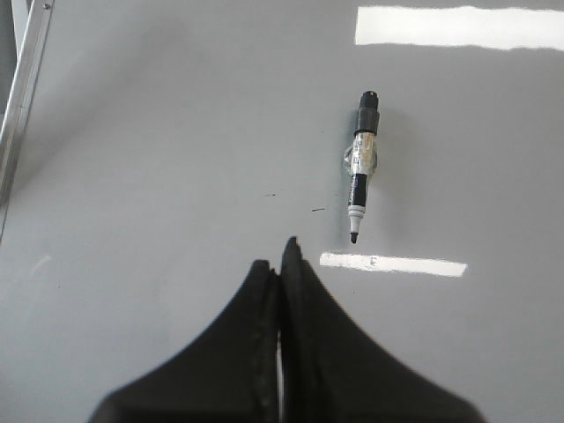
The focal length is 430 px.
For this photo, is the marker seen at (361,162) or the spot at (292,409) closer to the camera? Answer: the spot at (292,409)
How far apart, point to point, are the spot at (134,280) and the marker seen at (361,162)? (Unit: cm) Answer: 21.8 centimetres
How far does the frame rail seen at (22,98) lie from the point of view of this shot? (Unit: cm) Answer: 40.4 centimetres
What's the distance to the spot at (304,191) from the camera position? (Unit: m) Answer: 0.388 metres
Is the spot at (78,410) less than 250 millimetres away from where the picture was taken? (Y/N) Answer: N
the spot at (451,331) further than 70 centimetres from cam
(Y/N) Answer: N
